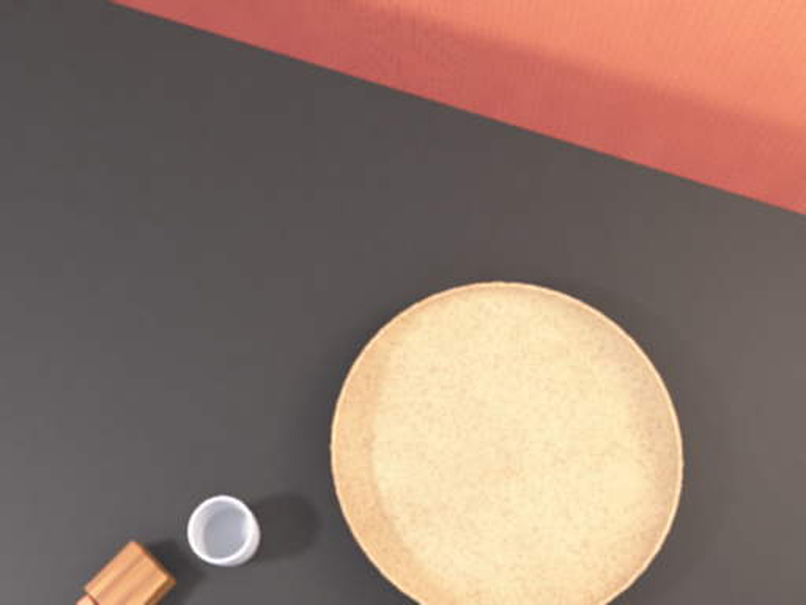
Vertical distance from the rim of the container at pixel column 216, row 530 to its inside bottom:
3.2 cm
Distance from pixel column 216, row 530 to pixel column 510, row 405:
22.7 cm
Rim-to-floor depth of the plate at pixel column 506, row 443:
2.3 cm
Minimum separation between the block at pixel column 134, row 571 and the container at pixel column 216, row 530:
2.6 cm
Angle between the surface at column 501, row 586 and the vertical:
88°
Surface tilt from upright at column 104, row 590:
90°
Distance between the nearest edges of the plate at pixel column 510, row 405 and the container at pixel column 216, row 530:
5.9 cm
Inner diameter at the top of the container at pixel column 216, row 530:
3.9 cm
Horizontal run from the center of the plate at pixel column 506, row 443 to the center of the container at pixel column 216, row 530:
20.1 cm
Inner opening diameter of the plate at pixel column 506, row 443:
23.8 cm
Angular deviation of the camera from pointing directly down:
22°
